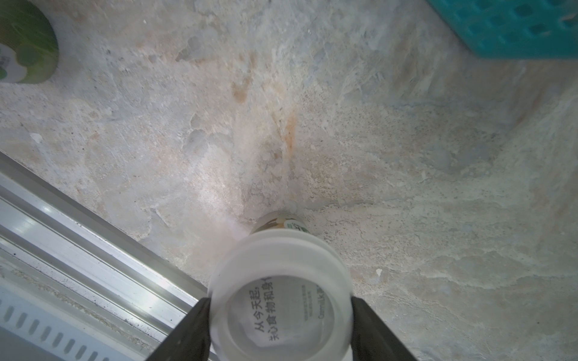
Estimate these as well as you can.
Measured from the camera, point (299,145) is 14.7 cm away.
Along the camera's viewing axis, the basket seen at (516,28) is 9.5 cm out.
Taking point (216,43) as the reference, point (44,236) is farther away by 3.2 cm.
Point (181,122) appears at a camera distance of 14.3 cm.
Judging by eye, point (319,85) is 13.7 cm from the camera.
The range from the camera to point (253,19) is 12.8 cm.
Point (270,78) has a depth from the camera of 13.7 cm.
